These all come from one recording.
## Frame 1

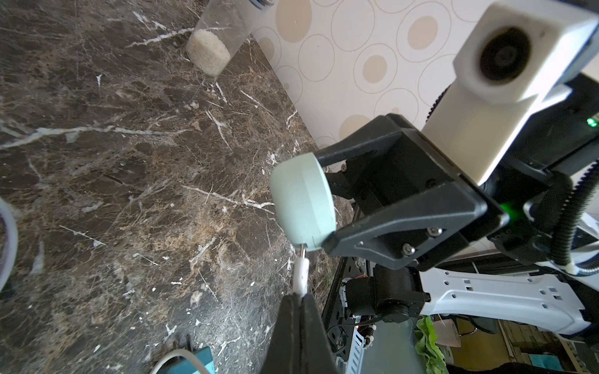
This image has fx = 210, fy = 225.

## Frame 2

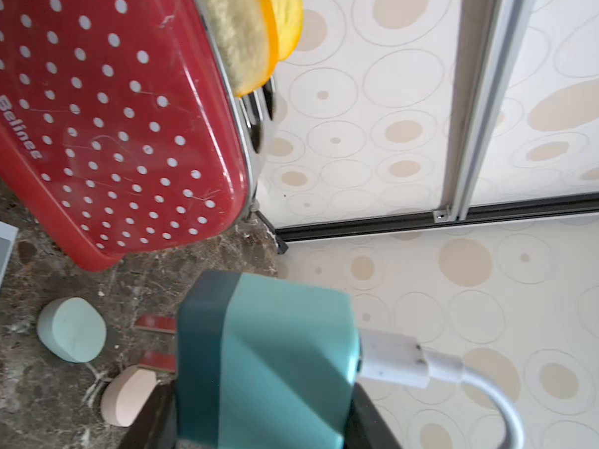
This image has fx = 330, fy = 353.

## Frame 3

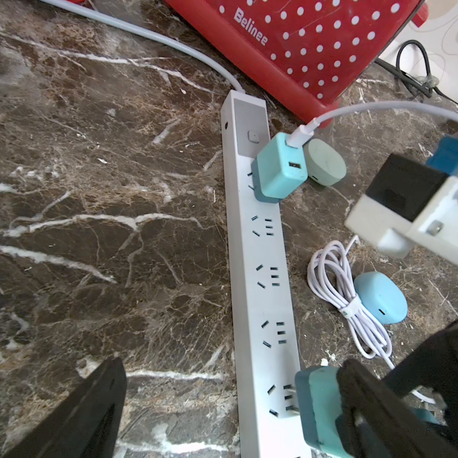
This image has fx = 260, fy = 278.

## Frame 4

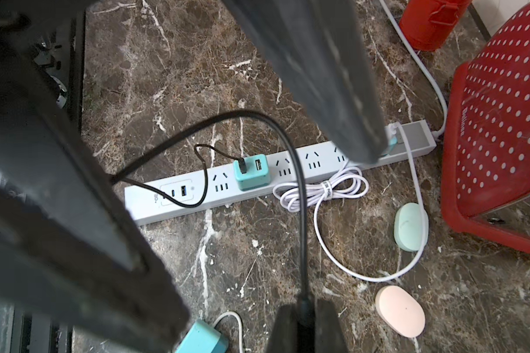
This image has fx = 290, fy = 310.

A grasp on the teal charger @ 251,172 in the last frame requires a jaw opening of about 4.0 cm.
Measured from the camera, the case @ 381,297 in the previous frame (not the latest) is 26.9 cm away.
